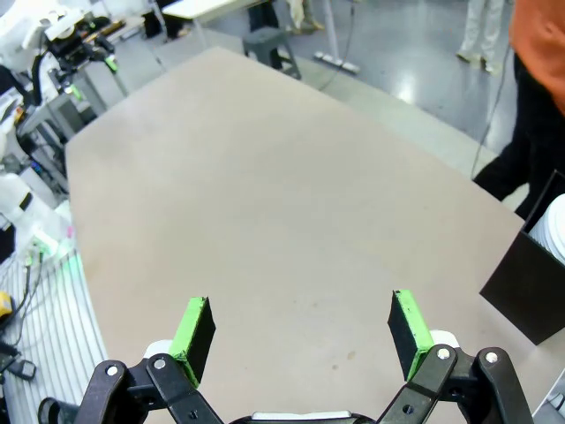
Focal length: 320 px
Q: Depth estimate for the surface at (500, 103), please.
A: 1.793 m, roughly.
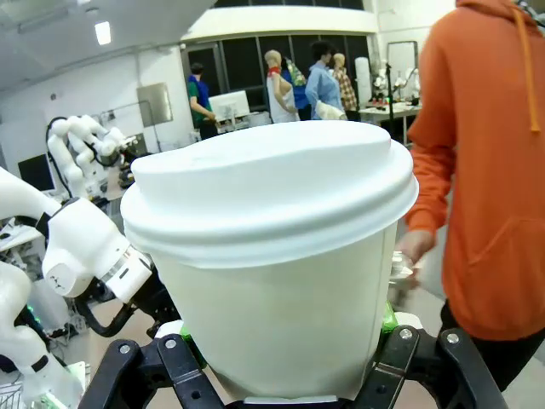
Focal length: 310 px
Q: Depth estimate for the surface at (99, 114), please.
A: 5.209 m, roughly.
